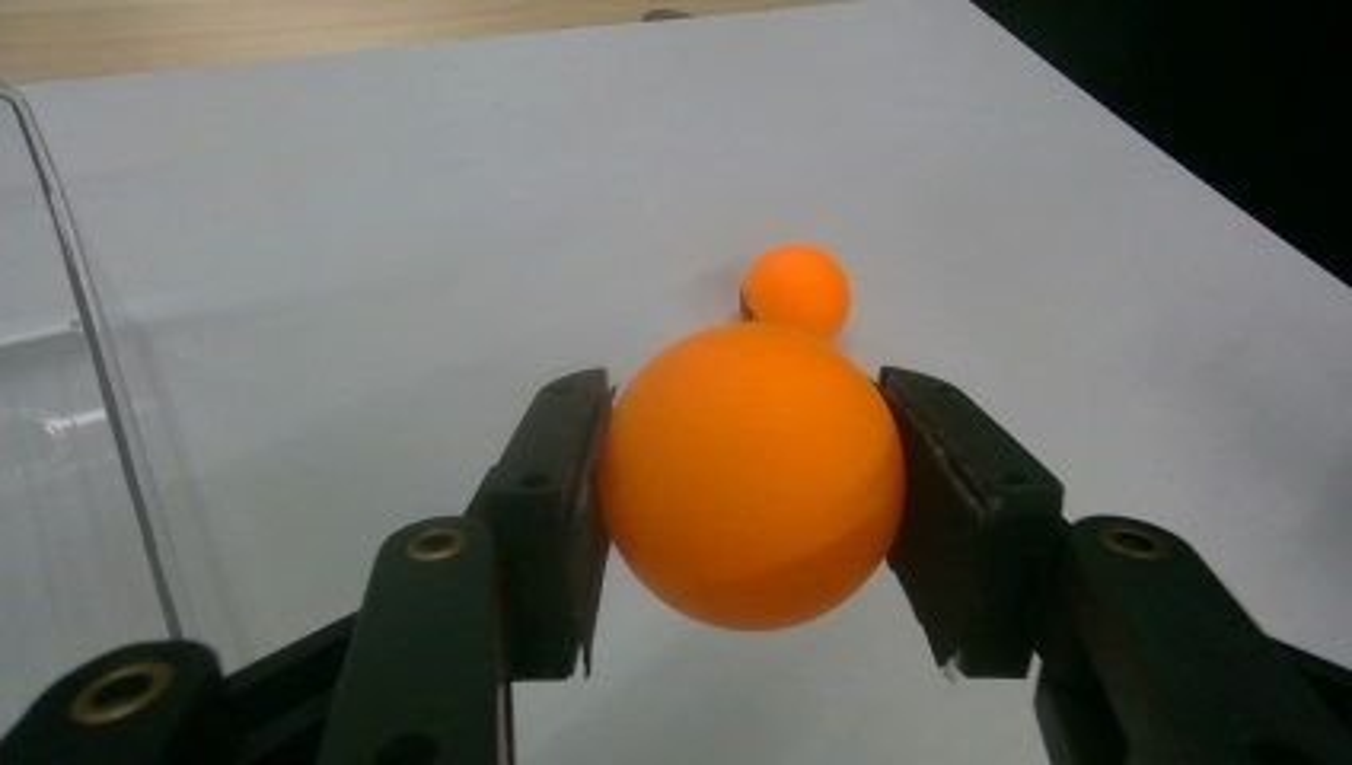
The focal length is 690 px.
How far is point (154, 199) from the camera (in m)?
0.230
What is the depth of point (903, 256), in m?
0.321
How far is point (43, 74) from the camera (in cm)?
27.8
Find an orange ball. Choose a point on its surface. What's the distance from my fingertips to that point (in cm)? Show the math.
Where the fingertips would meet: pixel (735, 428), depth ≈ 11.4 cm
Orange ball: pixel (795, 285), depth ≈ 23.8 cm
Ahead = object depth - fingertip depth = 23.8 - 11.4 = 12.4 cm
Right of the fingertips ≈ 3.1 cm
Down from the fingertips ≈ -4.1 cm
Straight-line distance = sqrt(ahead^2 + right^2 + down^2) = sqrt(12.4^2 + 3.1^2 + (-4.1)^2) = 13.4 cm
